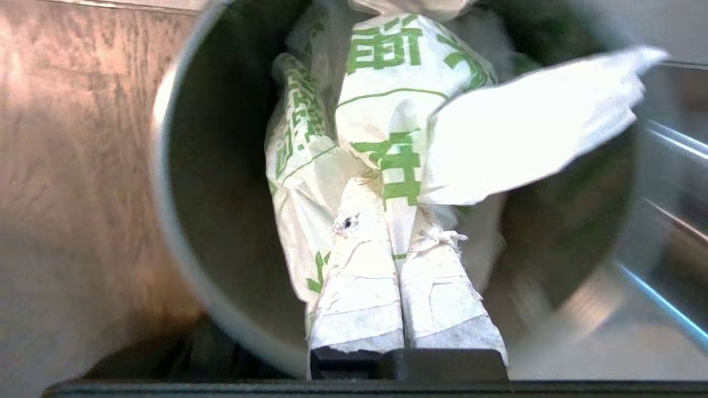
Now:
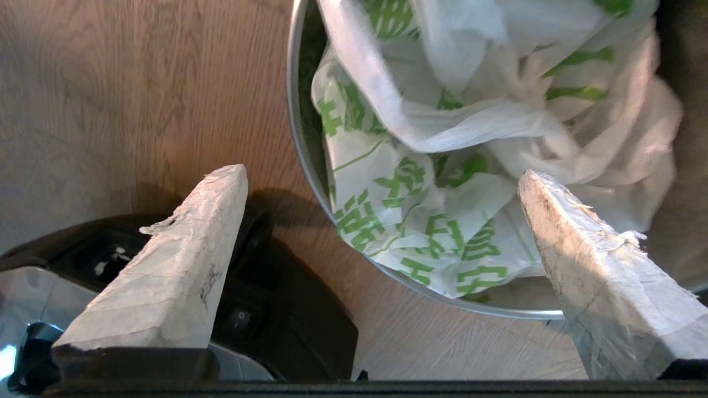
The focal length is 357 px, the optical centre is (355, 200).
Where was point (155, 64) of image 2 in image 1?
[112, 203]
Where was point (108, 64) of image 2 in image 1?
[70, 215]
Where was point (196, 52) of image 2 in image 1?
[145, 183]
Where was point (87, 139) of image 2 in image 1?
[68, 287]
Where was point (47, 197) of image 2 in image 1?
[44, 352]
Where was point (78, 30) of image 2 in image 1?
[35, 194]
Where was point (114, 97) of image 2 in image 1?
[83, 242]
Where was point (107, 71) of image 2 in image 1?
[70, 222]
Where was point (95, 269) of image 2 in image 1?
out of view
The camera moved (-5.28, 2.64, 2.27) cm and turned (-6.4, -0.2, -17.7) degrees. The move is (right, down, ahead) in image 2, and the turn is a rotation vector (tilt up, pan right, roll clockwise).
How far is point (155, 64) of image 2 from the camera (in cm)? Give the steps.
In image 1: (112, 203)
Lens distortion: small
Without the rotation = (112, 203) rotated by (6.4, 0.2, 17.7) degrees = (127, 88)
Disparity in x = 127 - 155 = -28 px
Pixels from centre = 127 - 355 = -228 px
Depth = (focal length * move right - pixels from centre * move ahead) / disparity = (357 * (-5.28) - (-228) * 2.27) / (-28) = (-1884.96 - (-517.56)) / (-28) = -1367.4 / (-28) = 48.8 cm
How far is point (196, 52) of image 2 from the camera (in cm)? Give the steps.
In image 1: (145, 183)
Lens distortion: small
Without the rotation = (145, 183) rotated by (6.4, 0.2, 17.7) degrees = (164, 79)
Disparity in x = 164 - 196 = -32 px
Pixels from centre = 164 - 355 = -191 px
Depth = (focal length * move right - pixels from centre * move ahead) / disparity = (357 * (-5.28) - (-191) * 2.27) / (-32) = (-1884.96 - (-433.57)) / (-32) = -1451.39 / (-32) = 45.4 cm
